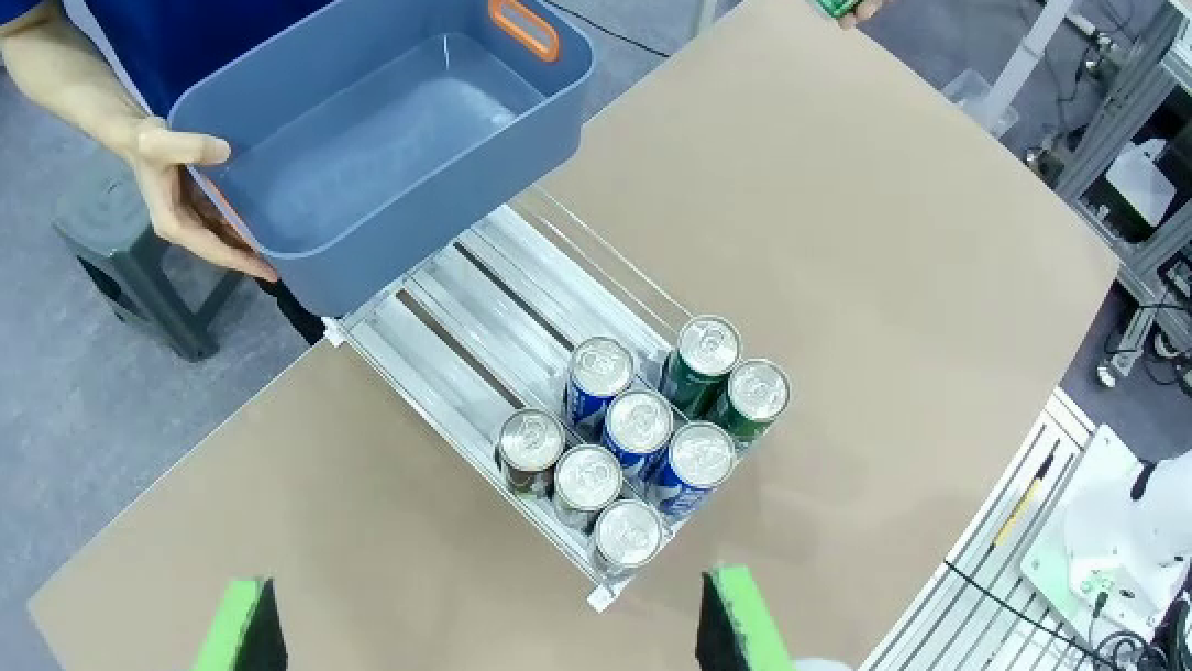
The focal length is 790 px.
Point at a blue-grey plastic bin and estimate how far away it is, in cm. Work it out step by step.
Location: (385, 135)
Edges: (235, 225), (543, 6)
Apparent span = √((543 − 235)² + (225 − 6)²) = 378 px
Physical span ≈ 29.5 cm
Depth = focal length × physical span ÷ apparent span = 790 × 29.5 ÷ 378 = 61.7 cm
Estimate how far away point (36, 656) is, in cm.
148.5
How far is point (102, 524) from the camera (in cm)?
161.0
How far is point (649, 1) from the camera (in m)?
2.144
